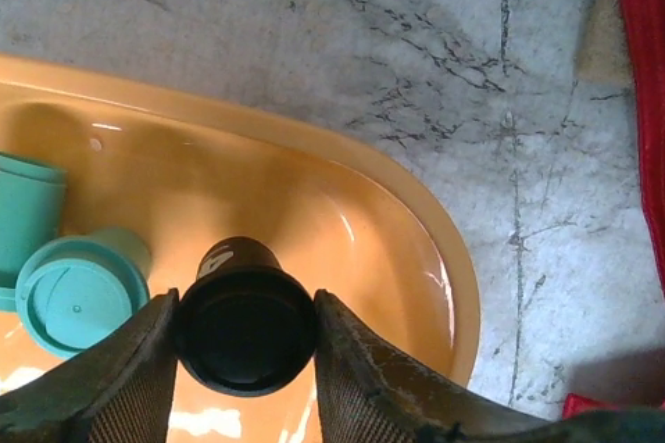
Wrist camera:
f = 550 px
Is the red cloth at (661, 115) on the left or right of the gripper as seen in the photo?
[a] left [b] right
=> [b]
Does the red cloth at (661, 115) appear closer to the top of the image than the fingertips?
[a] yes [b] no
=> [a]
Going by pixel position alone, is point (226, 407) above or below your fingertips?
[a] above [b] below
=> [b]
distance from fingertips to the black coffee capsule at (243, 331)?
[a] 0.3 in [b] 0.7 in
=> [b]
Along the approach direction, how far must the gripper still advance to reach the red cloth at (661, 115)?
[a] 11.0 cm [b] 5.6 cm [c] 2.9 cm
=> [b]
